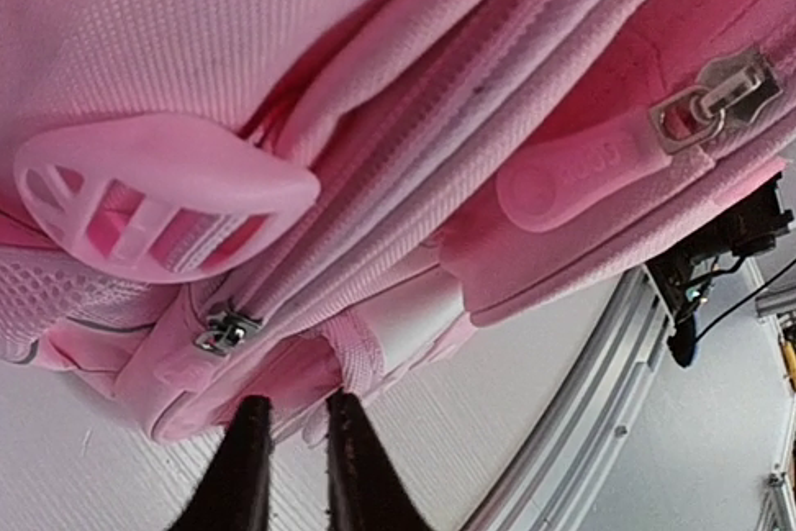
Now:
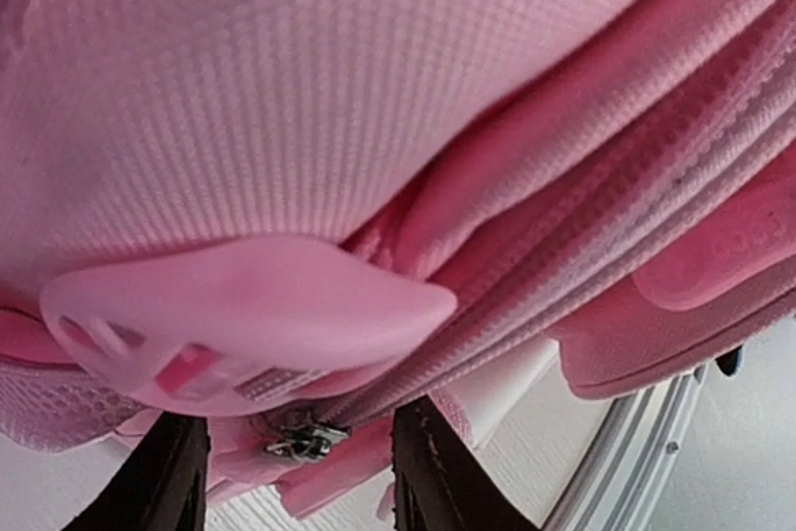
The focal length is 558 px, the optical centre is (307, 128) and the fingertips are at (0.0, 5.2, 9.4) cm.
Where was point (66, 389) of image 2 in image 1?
[29, 273]
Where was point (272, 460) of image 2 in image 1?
[201, 355]
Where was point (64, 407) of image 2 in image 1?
[25, 293]
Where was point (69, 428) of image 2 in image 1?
[24, 315]
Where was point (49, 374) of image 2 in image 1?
[14, 250]
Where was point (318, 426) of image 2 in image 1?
[235, 316]
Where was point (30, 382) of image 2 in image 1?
out of view
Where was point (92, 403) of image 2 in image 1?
[49, 289]
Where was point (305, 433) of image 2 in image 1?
[225, 324]
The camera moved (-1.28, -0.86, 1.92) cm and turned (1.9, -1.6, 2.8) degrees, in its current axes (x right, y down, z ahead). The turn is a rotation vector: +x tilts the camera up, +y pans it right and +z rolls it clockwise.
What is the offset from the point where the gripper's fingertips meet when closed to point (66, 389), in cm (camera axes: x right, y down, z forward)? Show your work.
Match in image 1: (29, 273)
Lens distortion: too large to triangulate
Depth ≈ 7.7 cm
Right of the camera ≈ -3.8 cm
Down from the camera ≈ 4.2 cm
Offset = (right, down, depth) - fingertips = (-3.8, 4.2, 7.7) - (0.0, 5.2, 9.4) = (-3.8, -1.0, -1.7) cm
Between the fingers? maybe
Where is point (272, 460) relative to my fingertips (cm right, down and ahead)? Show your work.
Match in image 1: (201, 355)
Lens distortion: too large to triangulate
Depth ≈ 9.5 cm
Right of the camera ≈ -0.7 cm
Down from the camera ≈ 6.4 cm
Offset = (right, down, depth) - fingertips = (-0.7, 6.4, 9.5) - (0.0, 5.2, 9.4) = (-0.7, 1.2, 0.1) cm
Between the fingers? maybe
